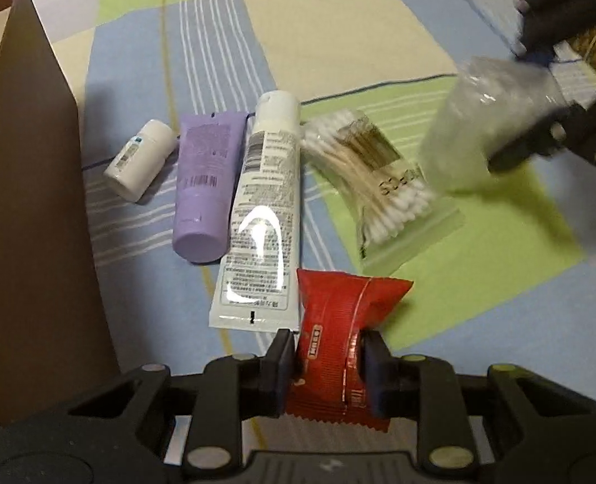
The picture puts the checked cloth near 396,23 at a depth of 320 mm.
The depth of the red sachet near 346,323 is 144 mm.
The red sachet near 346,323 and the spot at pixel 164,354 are 105 mm apart.
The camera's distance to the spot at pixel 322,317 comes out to 150 mm.
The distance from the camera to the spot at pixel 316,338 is 144 mm.
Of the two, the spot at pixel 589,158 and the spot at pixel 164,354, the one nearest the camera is the spot at pixel 589,158.
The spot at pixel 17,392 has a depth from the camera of 92 mm.
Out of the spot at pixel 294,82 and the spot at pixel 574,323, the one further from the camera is the spot at pixel 294,82.
